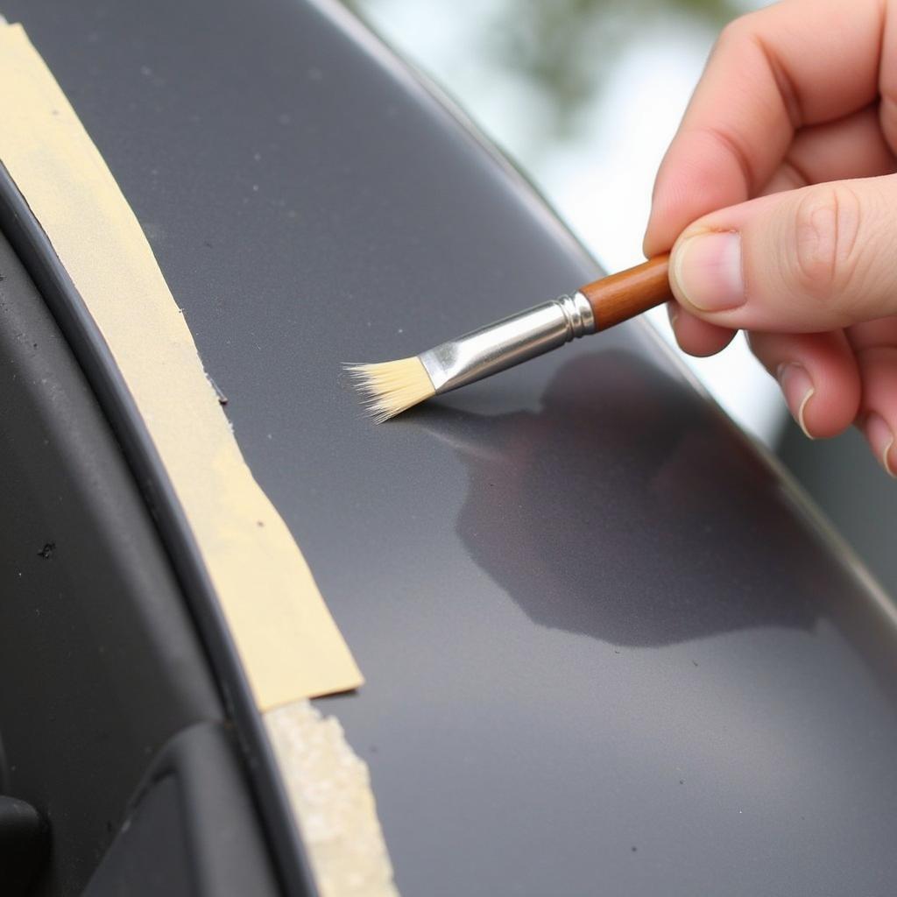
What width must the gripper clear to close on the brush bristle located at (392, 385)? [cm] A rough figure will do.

1

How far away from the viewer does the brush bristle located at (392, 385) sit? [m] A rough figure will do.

0.26

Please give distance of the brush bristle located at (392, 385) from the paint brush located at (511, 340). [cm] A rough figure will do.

3

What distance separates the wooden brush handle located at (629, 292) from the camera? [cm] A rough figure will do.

29

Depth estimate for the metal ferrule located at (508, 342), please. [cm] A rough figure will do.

27

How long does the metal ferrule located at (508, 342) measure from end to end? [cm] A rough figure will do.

3

